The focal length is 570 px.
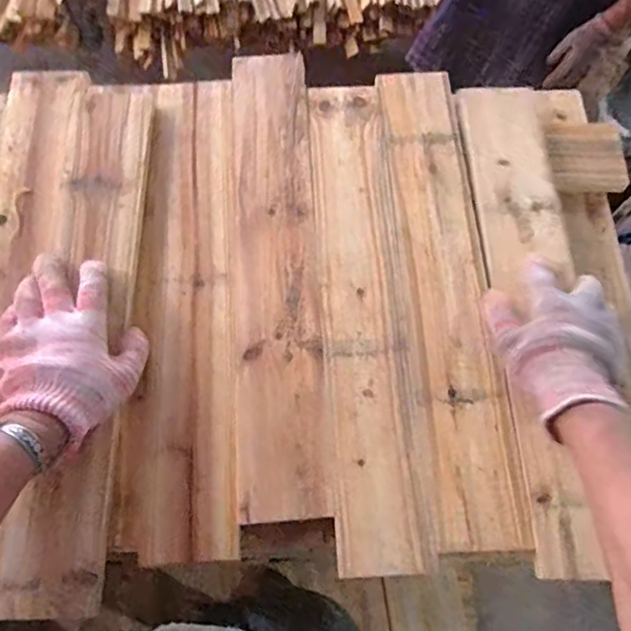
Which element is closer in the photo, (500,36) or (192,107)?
(192,107)

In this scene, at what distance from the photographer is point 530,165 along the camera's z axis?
615mm

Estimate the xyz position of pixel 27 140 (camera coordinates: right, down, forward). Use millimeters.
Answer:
(-319, -194, 631)

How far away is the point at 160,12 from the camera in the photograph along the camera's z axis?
2.05 m

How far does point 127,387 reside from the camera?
490mm

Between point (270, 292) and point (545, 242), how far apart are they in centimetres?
28.5

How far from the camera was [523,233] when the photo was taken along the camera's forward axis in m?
0.58

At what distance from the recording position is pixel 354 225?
58.6 cm

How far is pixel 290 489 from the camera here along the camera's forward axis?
48.8cm

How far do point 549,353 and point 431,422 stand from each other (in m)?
0.12

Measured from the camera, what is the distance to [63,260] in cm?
54.4

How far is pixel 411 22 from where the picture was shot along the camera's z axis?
2.18 metres

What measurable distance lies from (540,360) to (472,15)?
131.6 centimetres

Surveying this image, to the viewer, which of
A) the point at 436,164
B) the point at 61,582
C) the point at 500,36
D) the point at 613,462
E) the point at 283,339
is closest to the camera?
the point at 613,462

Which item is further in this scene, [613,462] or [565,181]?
[565,181]

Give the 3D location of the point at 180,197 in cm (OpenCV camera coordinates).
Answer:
(-14.2, -12.5, 60.1)

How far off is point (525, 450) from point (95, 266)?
42.6 centimetres

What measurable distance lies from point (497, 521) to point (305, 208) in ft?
1.15

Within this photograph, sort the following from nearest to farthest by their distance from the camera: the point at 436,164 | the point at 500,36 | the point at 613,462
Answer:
the point at 613,462, the point at 436,164, the point at 500,36

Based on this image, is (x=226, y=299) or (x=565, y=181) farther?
(x=565, y=181)

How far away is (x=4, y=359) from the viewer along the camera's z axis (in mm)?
479

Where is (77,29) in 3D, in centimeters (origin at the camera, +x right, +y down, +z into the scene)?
(-99.2, -119.0, 237.2)

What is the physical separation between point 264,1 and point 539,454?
6.867 ft
